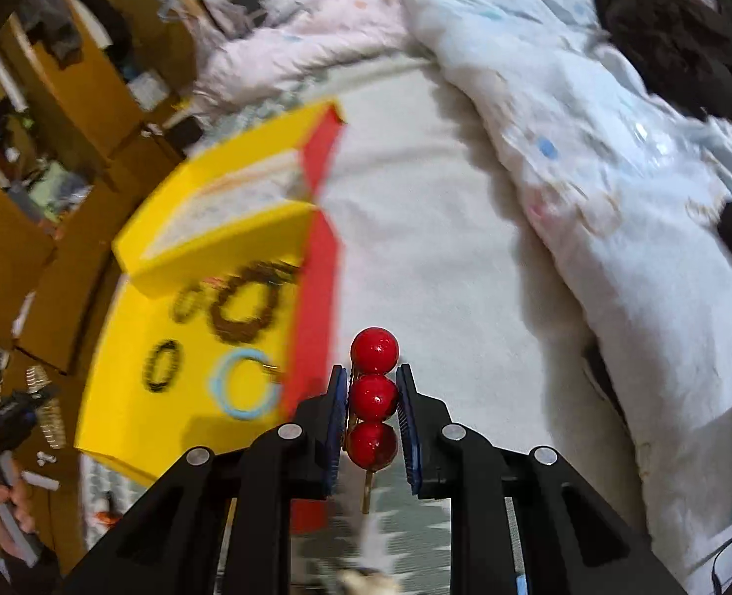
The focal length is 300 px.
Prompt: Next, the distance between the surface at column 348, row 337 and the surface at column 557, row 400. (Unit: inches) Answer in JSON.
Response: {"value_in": 6.5}

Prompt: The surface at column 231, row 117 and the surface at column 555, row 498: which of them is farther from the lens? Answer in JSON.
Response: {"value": "surface at column 231, row 117"}

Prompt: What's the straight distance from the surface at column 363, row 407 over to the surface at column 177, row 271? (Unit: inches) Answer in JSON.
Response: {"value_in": 13.2}

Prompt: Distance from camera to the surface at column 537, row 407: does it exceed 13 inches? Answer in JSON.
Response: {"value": false}

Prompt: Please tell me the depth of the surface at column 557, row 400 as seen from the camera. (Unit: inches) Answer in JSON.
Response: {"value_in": 6.9}

